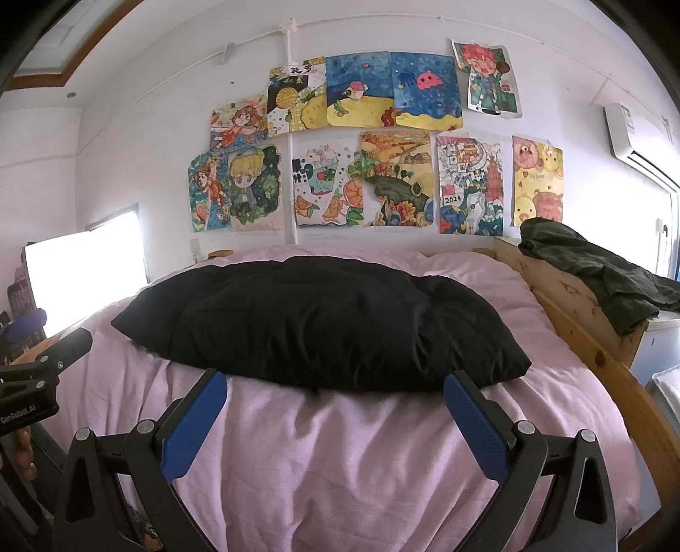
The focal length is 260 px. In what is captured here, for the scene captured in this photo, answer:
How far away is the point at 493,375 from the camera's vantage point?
0.197 metres

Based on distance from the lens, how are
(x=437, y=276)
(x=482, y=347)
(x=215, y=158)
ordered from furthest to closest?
(x=215, y=158) → (x=437, y=276) → (x=482, y=347)

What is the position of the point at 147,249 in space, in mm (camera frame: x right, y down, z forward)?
(-1108, -270, 1218)

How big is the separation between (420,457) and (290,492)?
0.355 ft

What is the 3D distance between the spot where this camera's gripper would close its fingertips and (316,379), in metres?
0.123

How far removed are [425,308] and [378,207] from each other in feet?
2.344

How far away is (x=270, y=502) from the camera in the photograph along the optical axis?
15.5cm

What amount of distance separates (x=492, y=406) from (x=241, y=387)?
0.253 metres

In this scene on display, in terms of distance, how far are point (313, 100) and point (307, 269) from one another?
2.745ft

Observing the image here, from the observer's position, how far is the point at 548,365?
0.241 m

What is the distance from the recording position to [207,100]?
856 millimetres

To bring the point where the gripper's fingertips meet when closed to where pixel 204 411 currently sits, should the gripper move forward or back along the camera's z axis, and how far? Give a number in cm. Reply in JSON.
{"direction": "back", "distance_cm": 4.4}

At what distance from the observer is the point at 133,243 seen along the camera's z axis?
1.222m

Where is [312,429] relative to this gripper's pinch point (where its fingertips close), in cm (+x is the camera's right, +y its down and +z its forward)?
(-2.3, 8.6, 8.4)

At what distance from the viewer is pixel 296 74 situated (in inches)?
29.50

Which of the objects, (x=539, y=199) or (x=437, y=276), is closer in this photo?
(x=437, y=276)

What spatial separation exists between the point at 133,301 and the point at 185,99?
1235 millimetres

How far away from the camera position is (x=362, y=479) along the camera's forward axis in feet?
0.550

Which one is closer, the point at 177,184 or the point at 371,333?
the point at 371,333

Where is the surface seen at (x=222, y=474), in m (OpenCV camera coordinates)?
(-0.099, 0.156, 0.171)

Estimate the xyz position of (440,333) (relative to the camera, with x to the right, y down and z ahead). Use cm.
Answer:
(9.6, 3.6, 22.6)

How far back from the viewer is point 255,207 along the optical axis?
994mm

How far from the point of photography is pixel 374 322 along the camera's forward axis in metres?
0.235

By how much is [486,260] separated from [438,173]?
391 mm

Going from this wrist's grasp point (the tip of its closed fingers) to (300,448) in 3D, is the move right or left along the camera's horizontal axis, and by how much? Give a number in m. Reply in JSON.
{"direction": "left", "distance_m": 0.033}

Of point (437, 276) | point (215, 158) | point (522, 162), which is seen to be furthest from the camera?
point (215, 158)

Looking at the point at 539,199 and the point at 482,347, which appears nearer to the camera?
the point at 482,347
